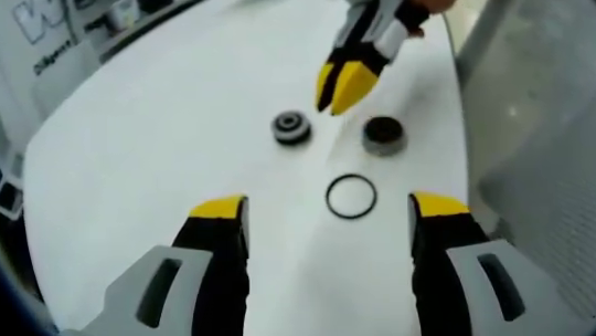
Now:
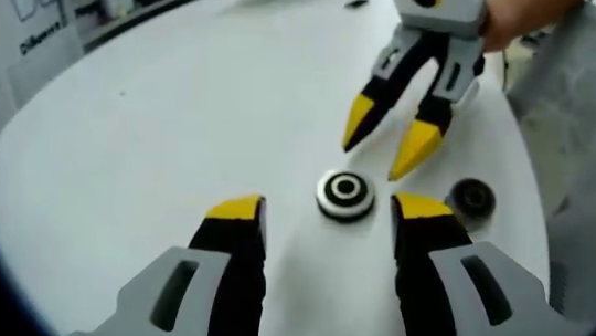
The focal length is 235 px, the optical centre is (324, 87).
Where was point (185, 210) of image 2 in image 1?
[191, 151]
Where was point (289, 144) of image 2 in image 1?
[262, 103]
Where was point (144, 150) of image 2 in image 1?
[163, 122]
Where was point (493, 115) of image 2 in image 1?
[434, 74]
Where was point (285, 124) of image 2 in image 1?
[261, 91]
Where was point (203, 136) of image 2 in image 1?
[205, 106]
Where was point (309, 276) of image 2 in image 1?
[262, 182]
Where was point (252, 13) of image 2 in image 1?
[246, 11]
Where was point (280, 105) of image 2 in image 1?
[260, 79]
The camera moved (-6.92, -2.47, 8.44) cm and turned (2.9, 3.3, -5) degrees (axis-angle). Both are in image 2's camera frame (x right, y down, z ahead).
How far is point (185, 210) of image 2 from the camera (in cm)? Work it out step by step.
In image 1: (191, 151)
Lens distortion: too large to triangulate
Depth ≈ 14.7 cm
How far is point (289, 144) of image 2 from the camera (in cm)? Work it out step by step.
In image 1: (262, 103)
Lens distortion: small
With the camera's turn undone = (262, 103) rotated by (-2.9, -3.3, 5) degrees = (245, 109)
Shift in x = 245 − 289 = -44 px
Pixels from centre = 245 − 324 = -79 px
Depth = (focal length × move right − pixels from centre × move ahead) / shift = (235 × (-6.92) − (-79) × 8.44) / (-44) = (-1626.2 − (-666.76)) / (-44) = -959.44 / (-44) = 21.8 cm
